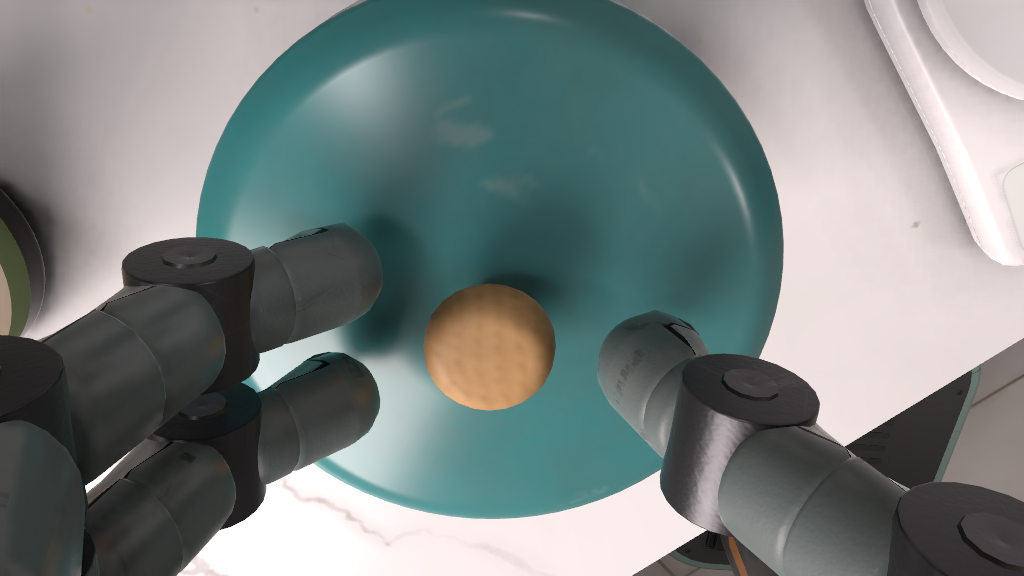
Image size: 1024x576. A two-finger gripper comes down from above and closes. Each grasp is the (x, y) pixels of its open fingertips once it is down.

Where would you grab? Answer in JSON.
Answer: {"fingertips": [[489, 152], [494, 473]]}

